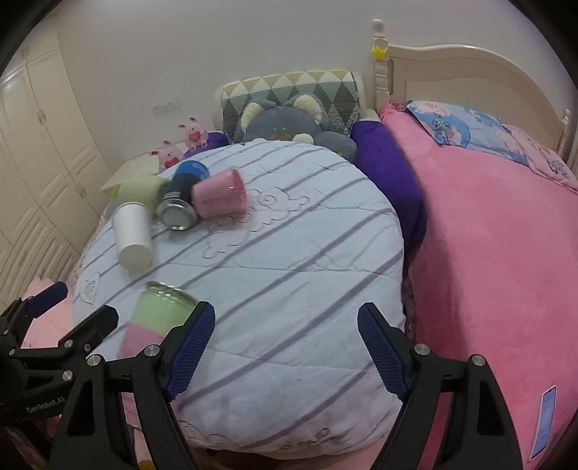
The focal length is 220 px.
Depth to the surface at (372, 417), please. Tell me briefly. It's roughly 6.4 inches from the lens.
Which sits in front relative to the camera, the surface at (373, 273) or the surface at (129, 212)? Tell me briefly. Going with the surface at (373, 273).
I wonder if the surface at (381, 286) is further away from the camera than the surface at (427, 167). No.
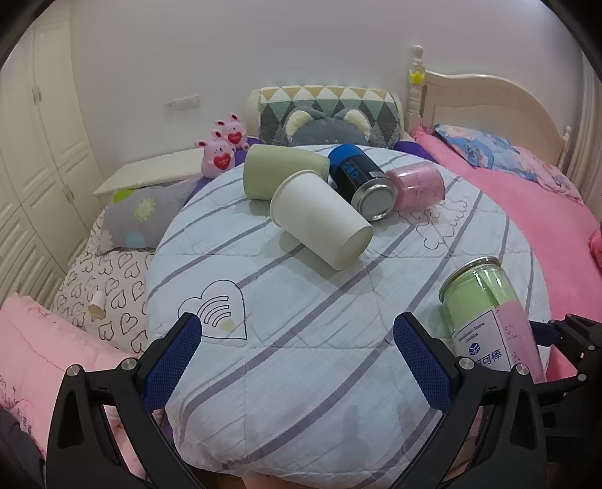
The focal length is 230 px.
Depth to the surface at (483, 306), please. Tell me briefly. It's roughly 4.7 inches from the lens.
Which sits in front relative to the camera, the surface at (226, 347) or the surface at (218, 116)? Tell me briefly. Going with the surface at (226, 347).
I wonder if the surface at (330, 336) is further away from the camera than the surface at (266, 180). No.
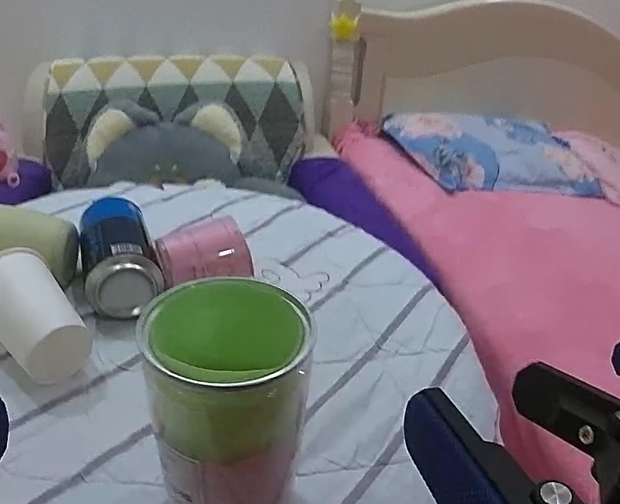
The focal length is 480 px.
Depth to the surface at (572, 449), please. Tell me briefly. It's roughly 19.4 inches from the lens.
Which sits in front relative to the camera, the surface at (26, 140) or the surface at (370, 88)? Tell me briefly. Going with the surface at (26, 140).
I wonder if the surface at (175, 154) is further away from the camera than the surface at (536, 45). No.
